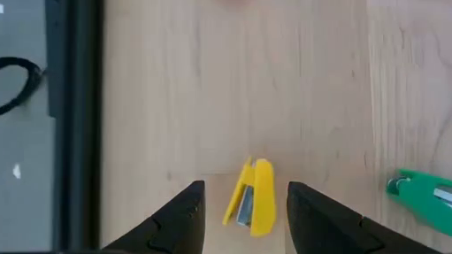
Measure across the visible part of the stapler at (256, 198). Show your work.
Real span ≈ 3.4 cm
Opposite edges: (246, 226), (270, 163)
Span in pixels = √((270 - 246)² + (226 - 163)²) = 67 px
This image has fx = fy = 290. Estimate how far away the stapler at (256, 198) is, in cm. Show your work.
Depth = focal length · real span / span in pixels = 290 · 3.4 / 67 = 14.7 cm
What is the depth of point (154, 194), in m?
0.164
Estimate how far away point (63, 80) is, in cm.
16.4
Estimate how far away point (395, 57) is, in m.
0.144
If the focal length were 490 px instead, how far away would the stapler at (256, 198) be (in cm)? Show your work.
Depth = focal length · real span / span in pixels = 490 · 3.4 / 67 = 24.9 cm
